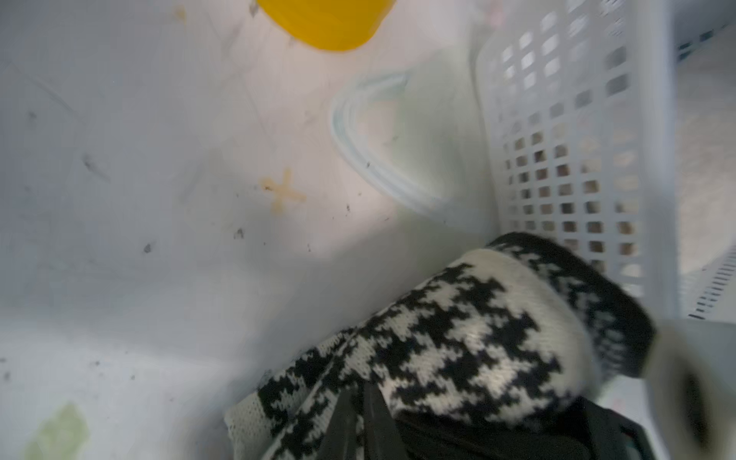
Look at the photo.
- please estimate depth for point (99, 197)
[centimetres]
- 11 centimetres
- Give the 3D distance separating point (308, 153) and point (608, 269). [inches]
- 7 inches
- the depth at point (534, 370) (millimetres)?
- 105 millimetres
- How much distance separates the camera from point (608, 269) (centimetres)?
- 13 centimetres
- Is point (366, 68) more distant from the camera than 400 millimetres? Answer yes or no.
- no
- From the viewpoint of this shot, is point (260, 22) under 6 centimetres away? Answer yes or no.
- no
